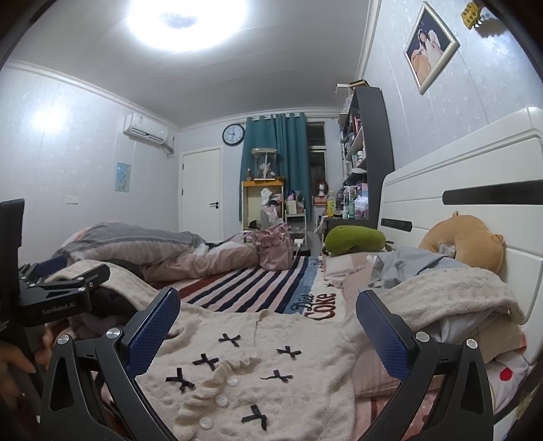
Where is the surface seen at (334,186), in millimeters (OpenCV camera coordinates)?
(1106, -716, 3233)

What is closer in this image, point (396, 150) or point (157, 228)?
point (396, 150)

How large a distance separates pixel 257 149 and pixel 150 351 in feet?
10.881

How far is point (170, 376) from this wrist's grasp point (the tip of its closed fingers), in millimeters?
353

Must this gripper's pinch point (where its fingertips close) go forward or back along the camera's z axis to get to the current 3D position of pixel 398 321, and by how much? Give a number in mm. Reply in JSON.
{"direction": "back", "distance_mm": 56}

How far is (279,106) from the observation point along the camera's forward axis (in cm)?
314.5

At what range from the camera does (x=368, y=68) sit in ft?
5.271

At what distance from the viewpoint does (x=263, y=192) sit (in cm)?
317.8

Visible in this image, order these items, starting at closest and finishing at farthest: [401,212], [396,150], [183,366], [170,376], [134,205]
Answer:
[170,376] < [183,366] < [401,212] < [396,150] < [134,205]

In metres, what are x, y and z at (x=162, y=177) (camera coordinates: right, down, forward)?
(-1.929, -0.982, 3.437)

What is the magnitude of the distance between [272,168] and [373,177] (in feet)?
6.386

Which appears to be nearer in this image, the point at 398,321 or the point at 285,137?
the point at 398,321

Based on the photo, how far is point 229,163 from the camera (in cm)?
360.4

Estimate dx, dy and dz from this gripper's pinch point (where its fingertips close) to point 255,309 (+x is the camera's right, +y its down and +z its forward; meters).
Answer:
(-0.045, 0.254, 0.603)

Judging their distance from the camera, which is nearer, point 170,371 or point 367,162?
point 170,371

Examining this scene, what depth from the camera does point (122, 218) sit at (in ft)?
8.413

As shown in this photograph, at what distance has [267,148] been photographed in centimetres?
331.5

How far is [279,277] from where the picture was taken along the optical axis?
1.103 m

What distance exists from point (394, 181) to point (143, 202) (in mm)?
3412

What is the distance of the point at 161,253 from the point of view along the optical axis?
0.905 meters

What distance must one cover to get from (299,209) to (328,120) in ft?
5.593

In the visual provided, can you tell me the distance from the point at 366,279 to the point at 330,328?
30.5 centimetres

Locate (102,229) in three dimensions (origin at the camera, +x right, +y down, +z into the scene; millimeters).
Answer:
(-695, -4, 682)

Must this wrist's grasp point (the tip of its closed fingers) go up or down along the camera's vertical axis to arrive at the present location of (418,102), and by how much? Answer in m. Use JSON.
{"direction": "up", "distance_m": 0.840}

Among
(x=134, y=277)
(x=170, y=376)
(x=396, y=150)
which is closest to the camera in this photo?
(x=170, y=376)

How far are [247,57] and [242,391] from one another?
2.817m

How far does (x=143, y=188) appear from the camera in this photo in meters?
2.988
